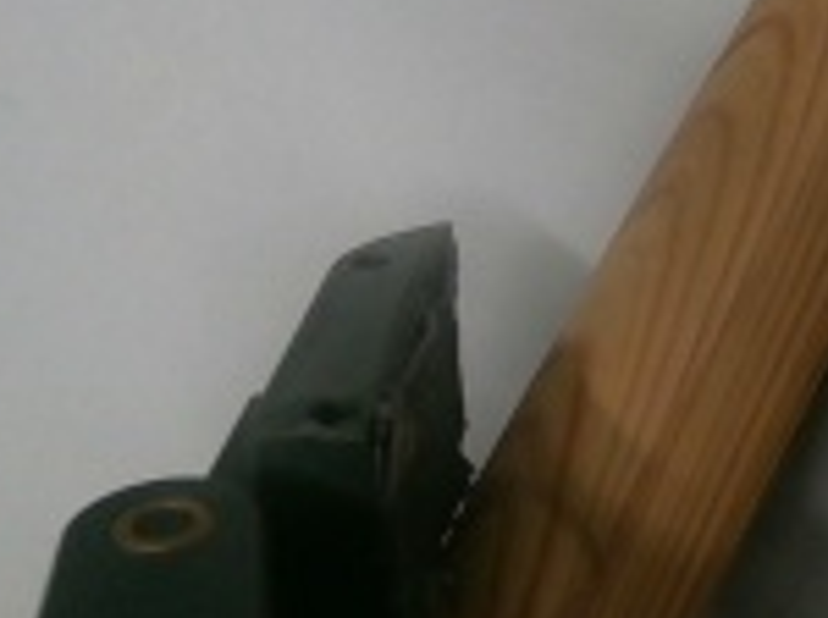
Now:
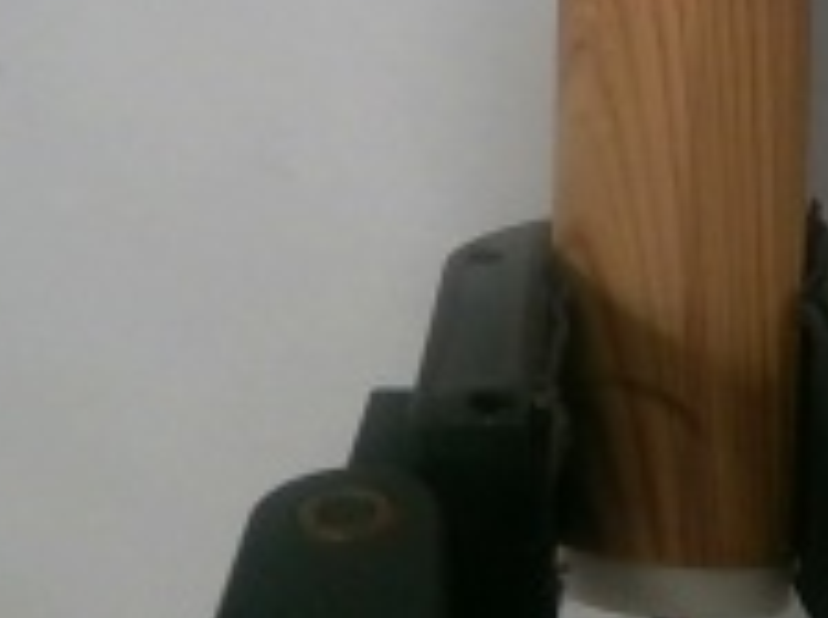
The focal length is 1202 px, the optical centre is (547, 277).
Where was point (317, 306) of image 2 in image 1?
[24, 237]
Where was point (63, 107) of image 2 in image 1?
out of view
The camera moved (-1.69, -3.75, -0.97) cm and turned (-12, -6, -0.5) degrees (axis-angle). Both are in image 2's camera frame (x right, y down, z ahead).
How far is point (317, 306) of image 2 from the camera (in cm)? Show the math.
In image 1: (24, 237)
Lens distortion: small
With the camera's turn undone = (24, 237) rotated by (12, 6, 0.5) degrees = (157, -18)
Shift in y = -18 − 306 = -324 px
Pixels from centre = -18 − 277 = -295 px
Depth = (focal length × move down − pixels from centre × move ahead) ÷ shift = (1202 × (-3.75) − (-295) × (-0.97)) ÷ (-324) = (-4507.5 − 286.15) ÷ (-324) = -4793.65 ÷ (-324) = 14.8 cm
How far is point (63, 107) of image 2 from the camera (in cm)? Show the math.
In image 1: out of view, so can't triangulate
Depth ≈ 16.2 cm
